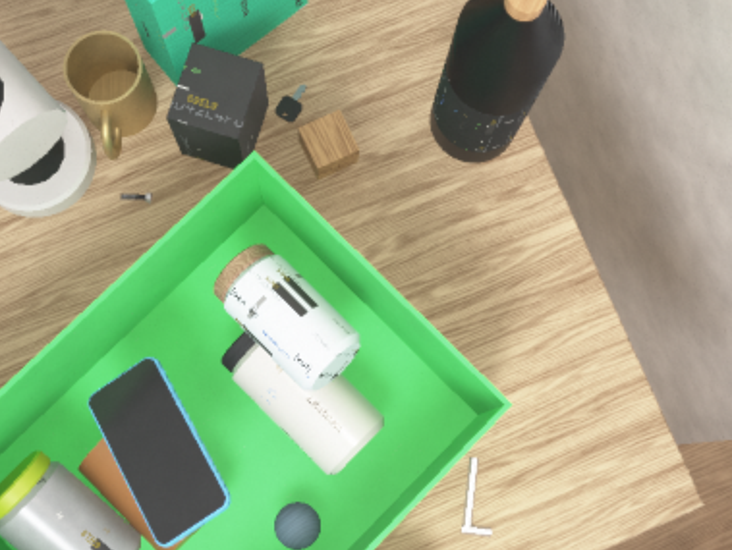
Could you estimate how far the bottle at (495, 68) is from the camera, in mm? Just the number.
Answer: 913
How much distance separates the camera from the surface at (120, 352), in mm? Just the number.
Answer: 1105
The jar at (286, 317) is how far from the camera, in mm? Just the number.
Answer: 979
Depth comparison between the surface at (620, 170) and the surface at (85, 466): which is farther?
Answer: surface at (620, 170)
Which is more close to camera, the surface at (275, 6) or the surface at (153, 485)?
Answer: surface at (153, 485)
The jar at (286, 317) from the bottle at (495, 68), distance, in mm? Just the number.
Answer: 269
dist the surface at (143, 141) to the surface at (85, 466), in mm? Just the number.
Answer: 324
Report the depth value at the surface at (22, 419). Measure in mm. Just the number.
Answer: 1044
